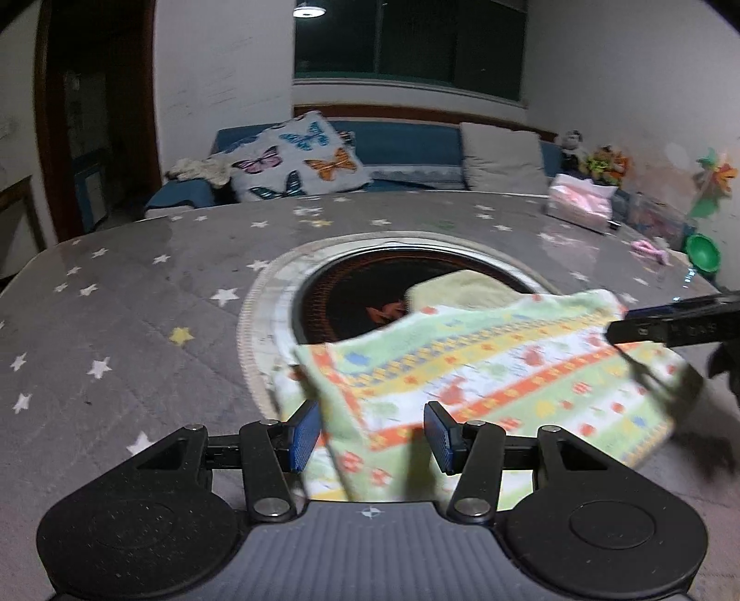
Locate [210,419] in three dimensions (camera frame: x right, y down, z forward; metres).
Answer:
(-0.097, 0.056, 0.184)

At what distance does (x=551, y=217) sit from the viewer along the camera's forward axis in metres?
0.544

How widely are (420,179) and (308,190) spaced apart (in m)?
0.768

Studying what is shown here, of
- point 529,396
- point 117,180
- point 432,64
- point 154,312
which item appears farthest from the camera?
point 117,180

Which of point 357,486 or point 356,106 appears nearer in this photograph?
point 357,486

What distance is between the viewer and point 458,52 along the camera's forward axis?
2.098m

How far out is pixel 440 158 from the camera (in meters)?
1.829

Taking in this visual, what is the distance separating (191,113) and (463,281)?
6.200 ft

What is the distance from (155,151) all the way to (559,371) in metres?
2.092

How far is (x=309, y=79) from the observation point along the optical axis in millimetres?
1863

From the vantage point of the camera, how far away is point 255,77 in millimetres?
1418

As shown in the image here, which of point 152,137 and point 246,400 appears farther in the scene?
point 152,137

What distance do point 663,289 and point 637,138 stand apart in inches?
81.25

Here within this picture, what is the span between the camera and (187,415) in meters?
0.184

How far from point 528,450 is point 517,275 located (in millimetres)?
298

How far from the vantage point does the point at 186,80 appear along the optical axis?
128.1 cm

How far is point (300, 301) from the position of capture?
0.960ft

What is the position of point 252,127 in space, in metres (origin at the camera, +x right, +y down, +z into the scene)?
(-0.633, -1.040, 1.505)

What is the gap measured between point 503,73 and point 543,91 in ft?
1.331

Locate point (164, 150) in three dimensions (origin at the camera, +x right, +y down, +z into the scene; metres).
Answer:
(-1.157, -0.978, 1.469)

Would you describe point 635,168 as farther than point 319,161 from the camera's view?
Yes

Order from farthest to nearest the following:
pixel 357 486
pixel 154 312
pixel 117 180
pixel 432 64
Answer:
pixel 117 180, pixel 432 64, pixel 154 312, pixel 357 486

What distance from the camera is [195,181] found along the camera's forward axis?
113.0 cm
